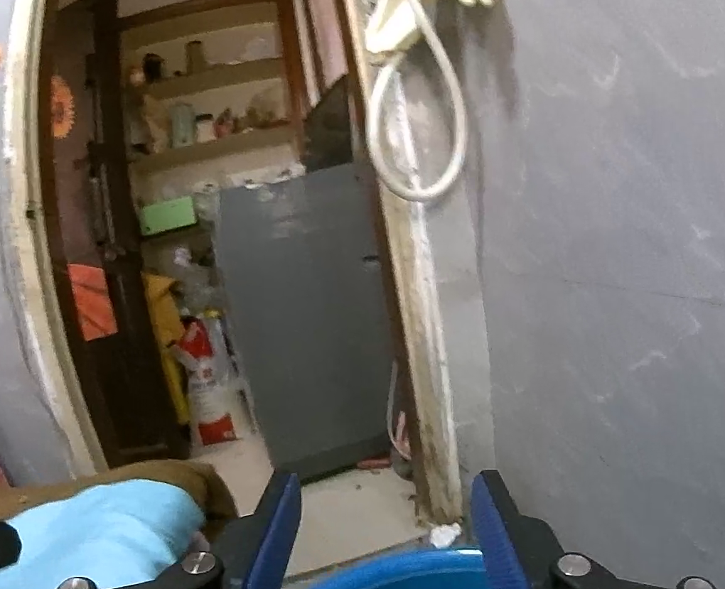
In camera coordinates, the surface at (259,111) has a depth of 2.0 m.
Between the surface at (387,434) and the surface at (702,229), the object deeper in the scene is the surface at (387,434).
In terms of distance to the camera, between the surface at (52,218) and the surface at (231,465) the larger belongs to the surface at (231,465).
The surface at (270,73) and the surface at (601,189) differ in depth, and the closer of them is the surface at (601,189).
